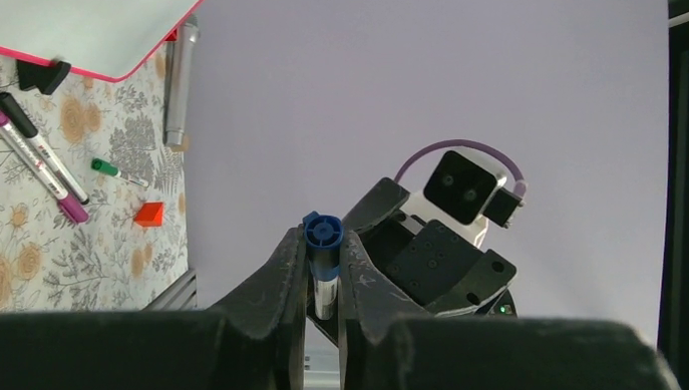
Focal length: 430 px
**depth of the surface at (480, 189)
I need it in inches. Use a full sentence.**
The camera sees the surface at (480, 189) at a depth of 11.4 inches.

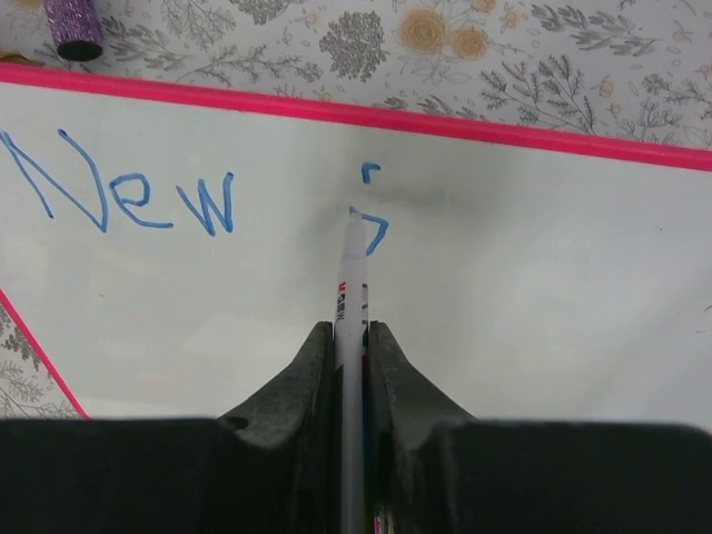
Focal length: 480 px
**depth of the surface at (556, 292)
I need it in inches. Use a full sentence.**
The camera sees the surface at (556, 292) at a depth of 8.3 inches.

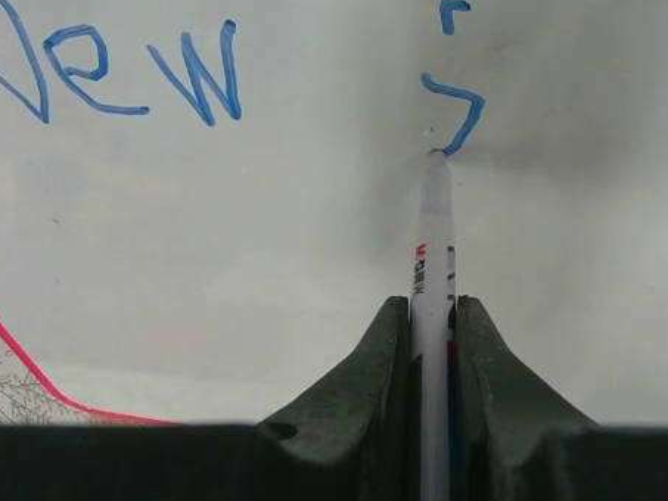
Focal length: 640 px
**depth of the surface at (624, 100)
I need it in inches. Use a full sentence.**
The camera sees the surface at (624, 100) at a depth of 5.8 inches.

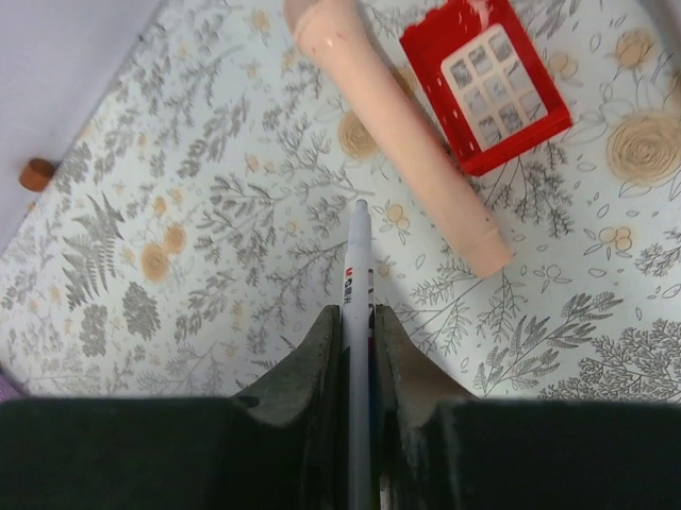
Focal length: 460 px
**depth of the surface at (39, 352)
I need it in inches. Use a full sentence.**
The camera sees the surface at (39, 352) at a depth of 23.7 inches.

